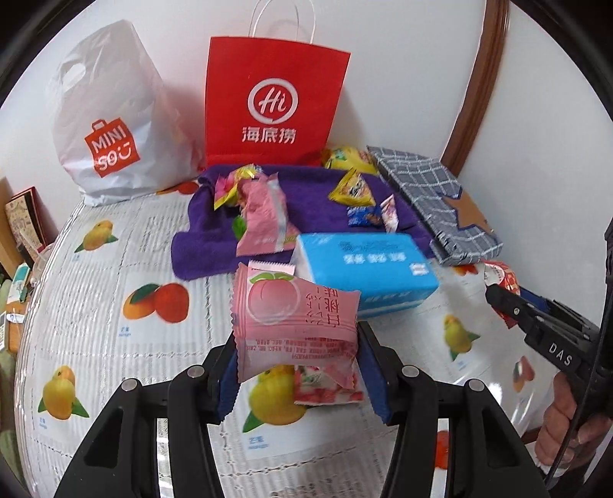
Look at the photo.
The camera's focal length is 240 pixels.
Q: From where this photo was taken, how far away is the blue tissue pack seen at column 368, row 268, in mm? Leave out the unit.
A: 230
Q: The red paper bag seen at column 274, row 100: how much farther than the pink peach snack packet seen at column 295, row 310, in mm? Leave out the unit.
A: 222
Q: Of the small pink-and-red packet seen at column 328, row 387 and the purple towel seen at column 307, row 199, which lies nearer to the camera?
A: small pink-and-red packet
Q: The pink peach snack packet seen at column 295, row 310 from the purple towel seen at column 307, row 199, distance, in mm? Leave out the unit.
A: 326
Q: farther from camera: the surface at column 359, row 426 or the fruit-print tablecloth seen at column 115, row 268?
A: fruit-print tablecloth seen at column 115, row 268
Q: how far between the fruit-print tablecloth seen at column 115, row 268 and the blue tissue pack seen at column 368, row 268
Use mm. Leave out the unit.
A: 306
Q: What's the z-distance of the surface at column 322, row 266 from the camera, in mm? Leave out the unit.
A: 221
